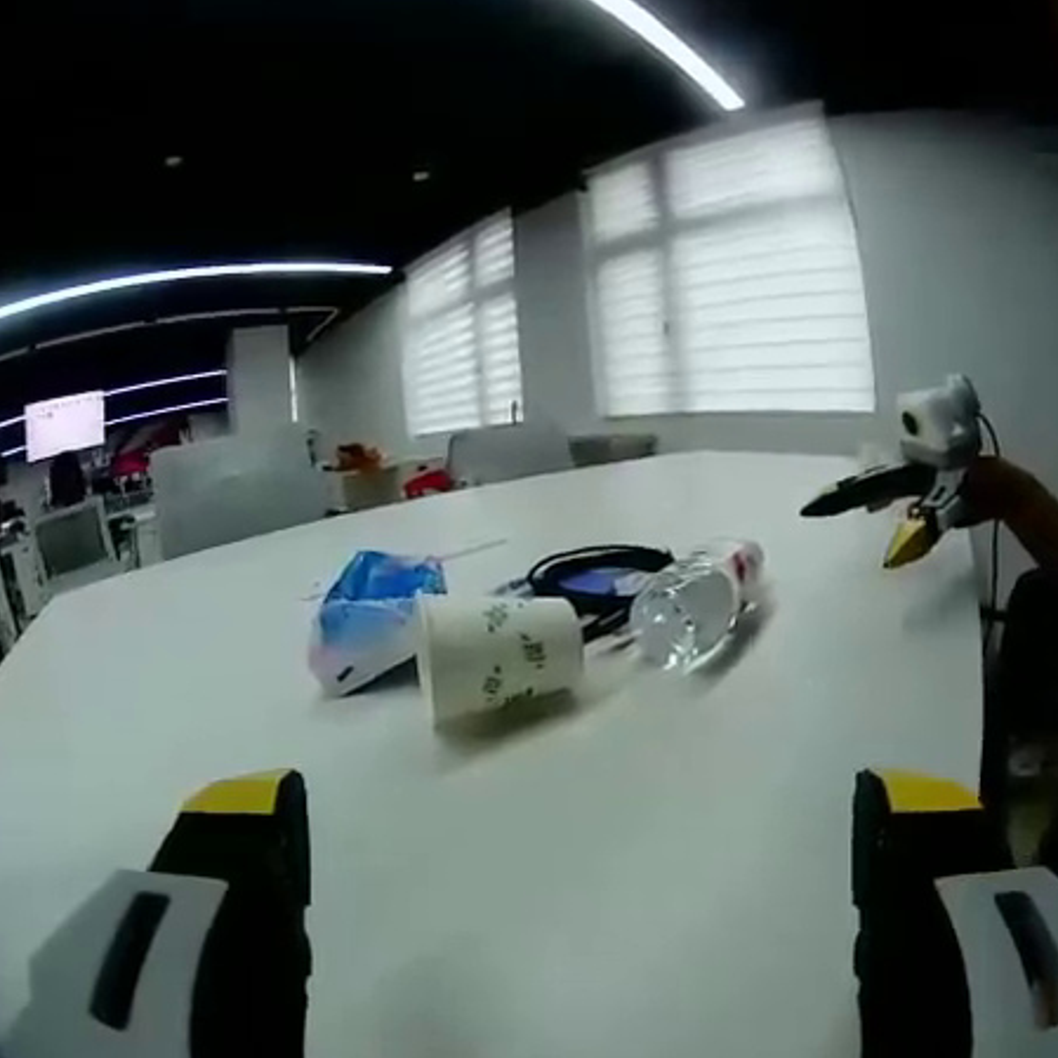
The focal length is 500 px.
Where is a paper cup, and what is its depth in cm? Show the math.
Position in the image: (493, 653)
Endpoints: (499, 599), (499, 708)
Apparent size = 708 − 599 = 109 px
Physical size ≈ 5.6 cm
Depth = focal length × physical size / apparent size = 500 × 5.6 / 109 = 25.7 cm
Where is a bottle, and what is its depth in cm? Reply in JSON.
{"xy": [686, 609], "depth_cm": 29.2}
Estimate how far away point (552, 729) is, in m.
0.25
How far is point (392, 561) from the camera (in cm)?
38.0
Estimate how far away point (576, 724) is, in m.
0.25
